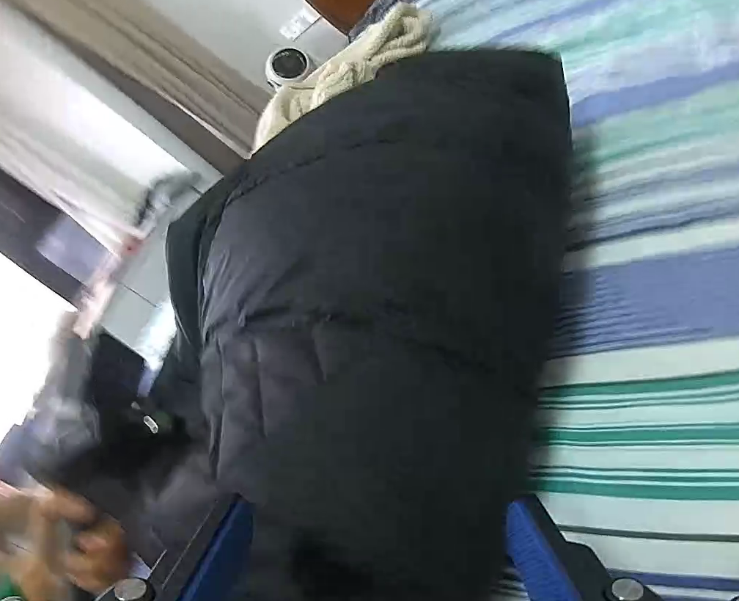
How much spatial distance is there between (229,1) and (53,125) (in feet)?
4.007

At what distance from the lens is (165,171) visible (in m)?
2.162

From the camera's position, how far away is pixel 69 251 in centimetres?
239.0

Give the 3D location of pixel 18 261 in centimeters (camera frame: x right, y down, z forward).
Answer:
(-215.6, -34.7, 217.6)

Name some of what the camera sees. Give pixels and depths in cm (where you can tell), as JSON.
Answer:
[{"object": "cream knitted garment", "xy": [357, 60], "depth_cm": 84.9}, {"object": "jacket", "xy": [385, 274]}]

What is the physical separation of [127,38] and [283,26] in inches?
32.03

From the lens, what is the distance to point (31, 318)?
7.324ft

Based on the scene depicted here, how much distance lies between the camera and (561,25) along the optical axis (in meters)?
0.507

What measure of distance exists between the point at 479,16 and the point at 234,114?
1.685 metres

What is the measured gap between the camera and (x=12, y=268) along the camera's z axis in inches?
85.13

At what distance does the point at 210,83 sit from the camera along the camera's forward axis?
2.089 metres

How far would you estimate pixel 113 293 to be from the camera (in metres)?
1.759

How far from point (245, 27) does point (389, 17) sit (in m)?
1.491

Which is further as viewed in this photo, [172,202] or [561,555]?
[172,202]

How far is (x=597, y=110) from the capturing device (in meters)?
0.309

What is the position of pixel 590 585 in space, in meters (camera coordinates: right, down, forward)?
(0.043, 0.053, 0.066)
